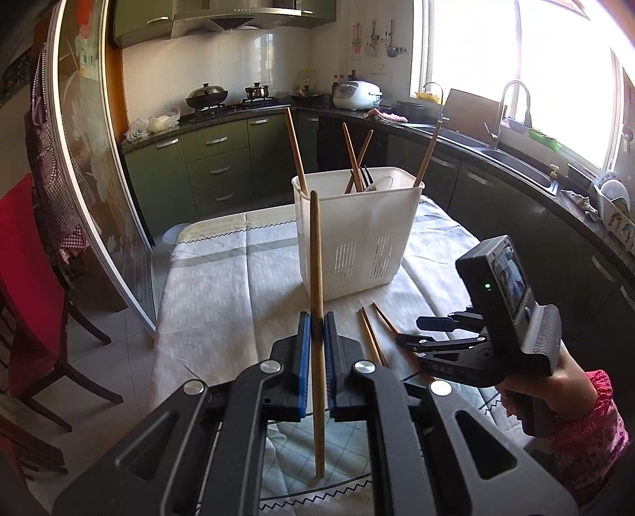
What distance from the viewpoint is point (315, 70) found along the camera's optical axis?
5.842 feet

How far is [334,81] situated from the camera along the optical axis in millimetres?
1689

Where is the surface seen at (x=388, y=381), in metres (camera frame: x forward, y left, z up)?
(0.070, -0.024, -0.040)

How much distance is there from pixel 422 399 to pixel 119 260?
111.3 cm

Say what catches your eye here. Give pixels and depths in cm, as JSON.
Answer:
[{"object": "white basket", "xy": [357, 234], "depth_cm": 26.2}, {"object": "table", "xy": [206, 286], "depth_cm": 34.5}]

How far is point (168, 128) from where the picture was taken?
4.227 ft

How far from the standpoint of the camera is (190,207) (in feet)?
5.174

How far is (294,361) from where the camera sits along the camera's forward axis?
0.087 meters

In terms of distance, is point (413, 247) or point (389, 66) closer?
point (413, 247)

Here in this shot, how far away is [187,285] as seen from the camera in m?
0.345

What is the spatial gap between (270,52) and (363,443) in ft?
8.189

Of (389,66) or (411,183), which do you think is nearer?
(411,183)

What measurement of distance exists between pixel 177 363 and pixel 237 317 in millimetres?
103

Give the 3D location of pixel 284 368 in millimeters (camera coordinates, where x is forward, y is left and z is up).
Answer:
(81, 11, -39)

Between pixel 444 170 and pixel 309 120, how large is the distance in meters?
1.045

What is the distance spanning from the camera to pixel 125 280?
773mm

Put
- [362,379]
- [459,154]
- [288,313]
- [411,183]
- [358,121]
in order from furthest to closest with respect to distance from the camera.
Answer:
[358,121] → [459,154] → [288,313] → [411,183] → [362,379]

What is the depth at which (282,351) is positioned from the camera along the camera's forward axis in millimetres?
94
